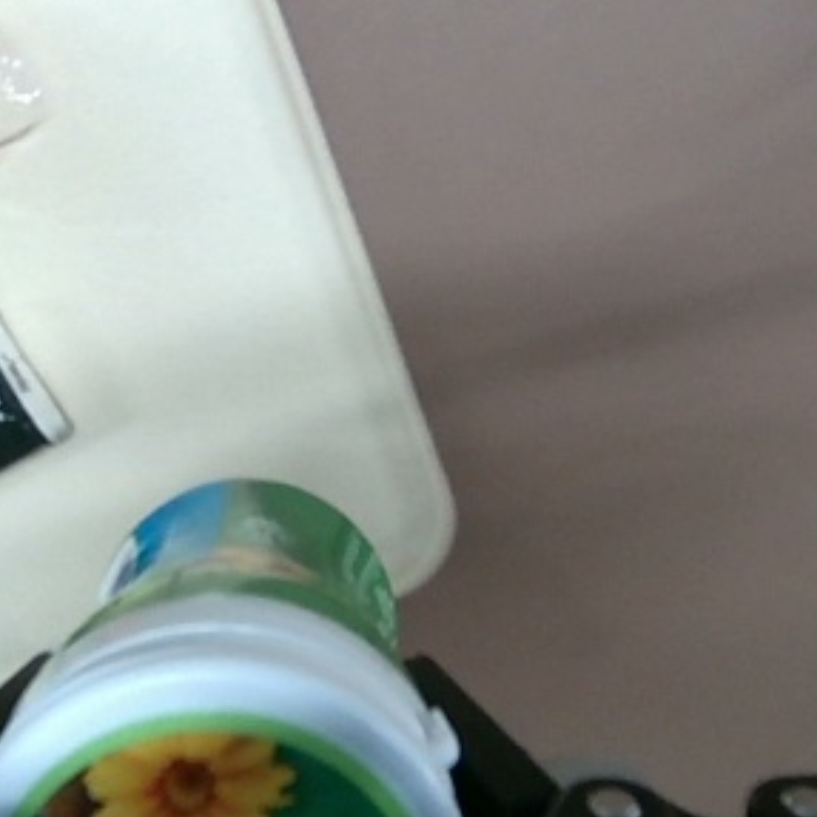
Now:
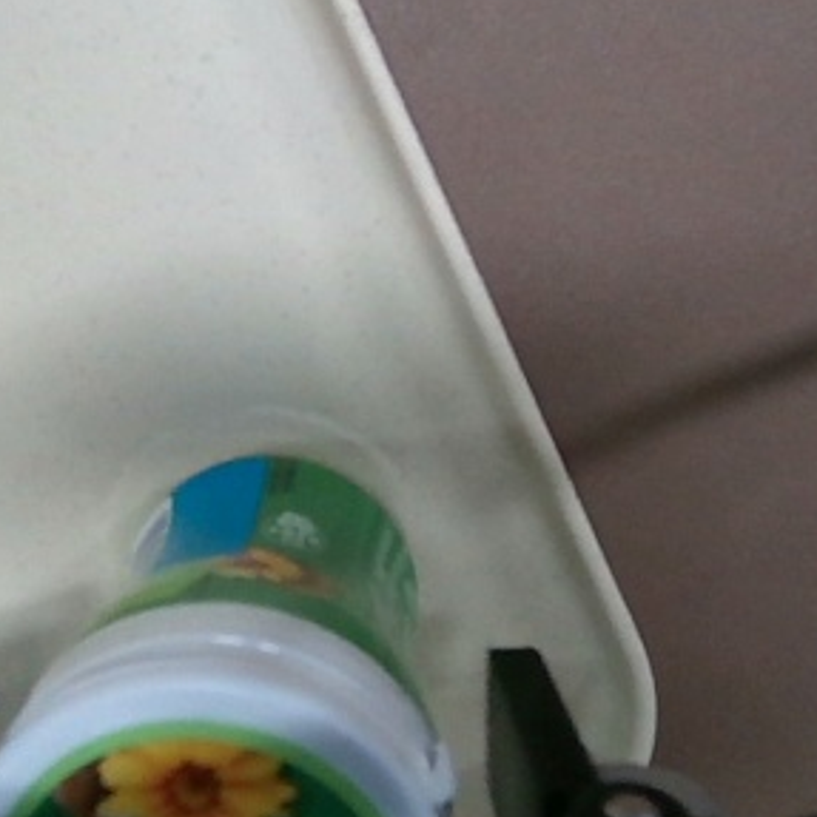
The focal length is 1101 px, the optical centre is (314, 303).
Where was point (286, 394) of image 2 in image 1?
[296, 362]
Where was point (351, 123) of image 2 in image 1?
[336, 243]
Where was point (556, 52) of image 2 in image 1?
[431, 220]
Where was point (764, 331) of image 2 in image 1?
[515, 352]
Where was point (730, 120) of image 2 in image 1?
[506, 258]
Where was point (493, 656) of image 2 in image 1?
on the gripper
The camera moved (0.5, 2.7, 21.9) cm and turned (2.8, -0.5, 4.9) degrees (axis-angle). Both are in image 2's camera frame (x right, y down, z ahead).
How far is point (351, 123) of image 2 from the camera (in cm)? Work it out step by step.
Same point in image 1: (336, 243)
Lens distortion: small
Without the rotation = (336, 243) rotated by (-2.8, 0.5, -4.9) degrees = (343, 295)
Disparity in y = 295 - 123 = 172 px
Pixels from centre = 295 - 303 = -8 px
Depth = (focal length * move down - pixels from centre * move ahead) / disparity = (1101 * 2.7 - (-8) * 21.9) / 172 = (2972.7 - (-175.2)) / 172 = 3147.9 / 172 = 18.3 cm
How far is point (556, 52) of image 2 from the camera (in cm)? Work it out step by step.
Same point in image 1: (431, 220)
Lens distortion: small
Without the rotation = (431, 220) rotated by (-2.8, 0.5, -4.9) degrees = (435, 264)
Disparity in y = 264 - 52 = 212 px
Pixels from centre = 264 - 303 = -39 px
Depth = (focal length * move down - pixels from centre * move ahead) / disparity = (1101 * 2.7 - (-39) * 21.9) / 212 = (2972.7 - (-854.1)) / 212 = 3826.8 / 212 = 18.1 cm
